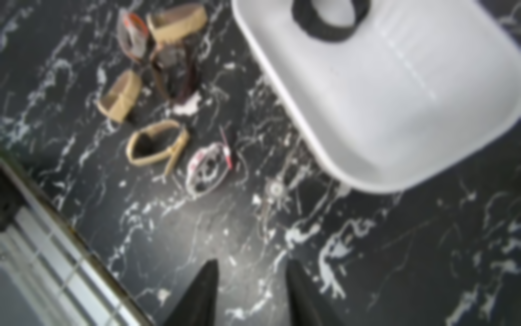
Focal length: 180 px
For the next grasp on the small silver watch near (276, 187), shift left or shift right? For the small silver watch near (276, 187), it's right.
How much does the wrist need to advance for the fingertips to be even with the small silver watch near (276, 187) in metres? 0.119 m ahead.
